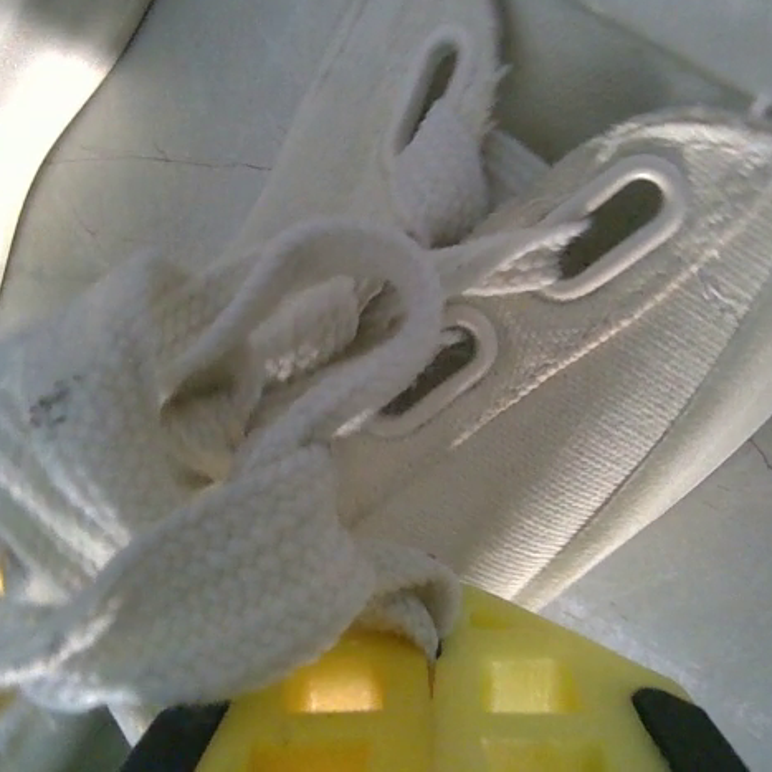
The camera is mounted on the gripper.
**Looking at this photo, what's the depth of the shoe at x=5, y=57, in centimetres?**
17.0 cm

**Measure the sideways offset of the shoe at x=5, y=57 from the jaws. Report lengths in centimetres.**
left by 11.1 cm

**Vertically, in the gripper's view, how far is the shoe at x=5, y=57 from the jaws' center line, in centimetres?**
up by 7.3 cm

